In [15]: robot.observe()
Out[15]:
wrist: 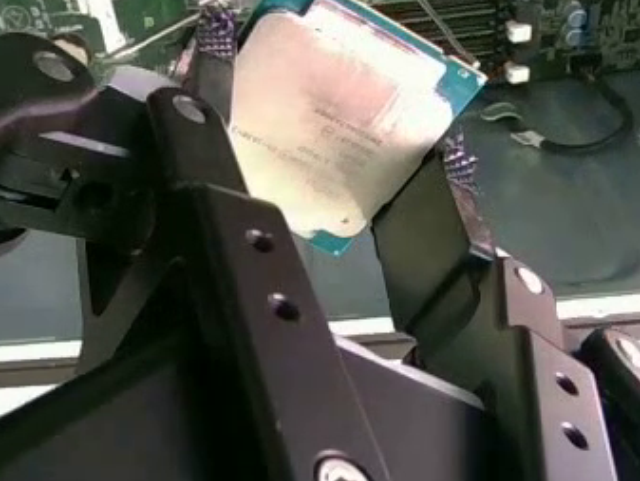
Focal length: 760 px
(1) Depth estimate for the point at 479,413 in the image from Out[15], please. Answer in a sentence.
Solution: It's about 0.094m away.
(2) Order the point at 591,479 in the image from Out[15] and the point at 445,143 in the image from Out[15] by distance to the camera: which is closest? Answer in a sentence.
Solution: The point at 591,479 in the image from Out[15] is closer.
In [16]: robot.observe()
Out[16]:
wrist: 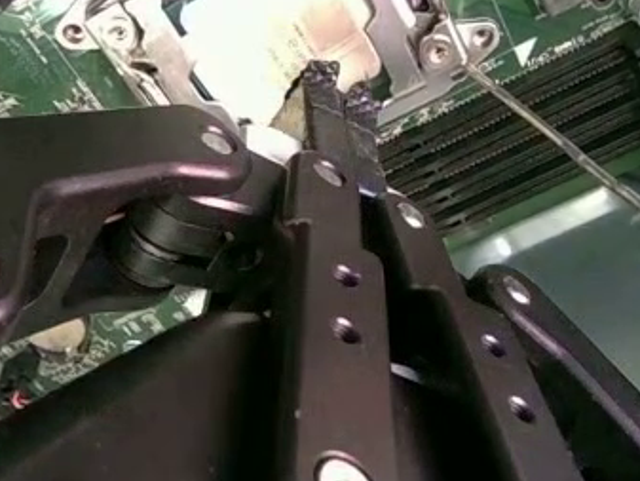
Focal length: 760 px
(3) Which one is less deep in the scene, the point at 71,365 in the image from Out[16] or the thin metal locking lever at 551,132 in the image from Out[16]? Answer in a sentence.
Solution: The thin metal locking lever at 551,132 in the image from Out[16] is closest.
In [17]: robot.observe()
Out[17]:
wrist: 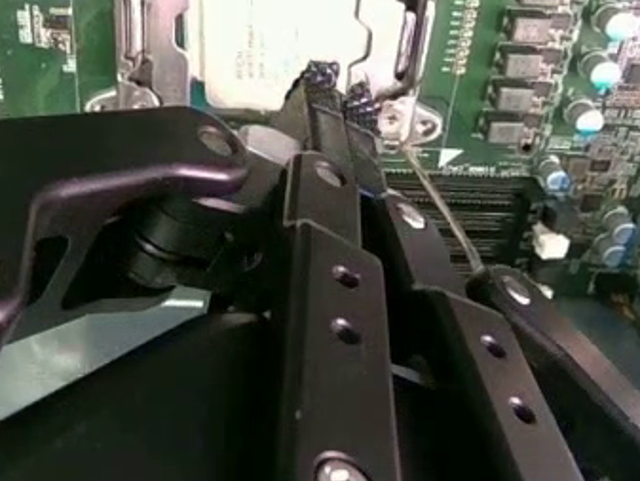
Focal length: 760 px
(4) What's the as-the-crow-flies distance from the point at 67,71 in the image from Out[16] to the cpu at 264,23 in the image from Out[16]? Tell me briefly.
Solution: About 0.057m, straight-line.
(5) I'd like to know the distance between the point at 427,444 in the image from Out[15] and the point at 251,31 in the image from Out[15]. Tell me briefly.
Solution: Just about 0.080m.
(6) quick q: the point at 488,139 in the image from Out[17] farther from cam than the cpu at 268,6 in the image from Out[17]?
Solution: yes
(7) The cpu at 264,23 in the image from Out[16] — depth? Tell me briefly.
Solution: Close to 0.186m.
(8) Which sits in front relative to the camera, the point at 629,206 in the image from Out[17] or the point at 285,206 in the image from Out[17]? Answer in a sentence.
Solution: The point at 285,206 in the image from Out[17] is closest.
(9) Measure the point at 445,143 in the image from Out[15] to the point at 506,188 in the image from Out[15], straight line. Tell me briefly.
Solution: Roughly 0.159m in a straight line.
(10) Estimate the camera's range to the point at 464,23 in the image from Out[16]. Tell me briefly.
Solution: Roughly 0.198m from the viewpoint.
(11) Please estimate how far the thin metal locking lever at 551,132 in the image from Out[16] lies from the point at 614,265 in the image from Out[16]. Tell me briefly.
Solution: Around 0.041m, point to point.
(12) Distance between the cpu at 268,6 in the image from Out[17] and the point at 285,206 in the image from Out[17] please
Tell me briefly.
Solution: ~0.097m
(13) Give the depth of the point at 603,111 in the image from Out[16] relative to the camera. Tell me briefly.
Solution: Roughly 0.215m.
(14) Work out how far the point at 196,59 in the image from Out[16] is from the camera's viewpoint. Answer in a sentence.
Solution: The camera is 0.192m from the point at 196,59 in the image from Out[16].
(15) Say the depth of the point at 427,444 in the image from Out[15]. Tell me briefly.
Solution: Looks like 0.084m.
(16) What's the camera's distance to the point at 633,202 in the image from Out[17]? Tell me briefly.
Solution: Somewhere near 0.245m.
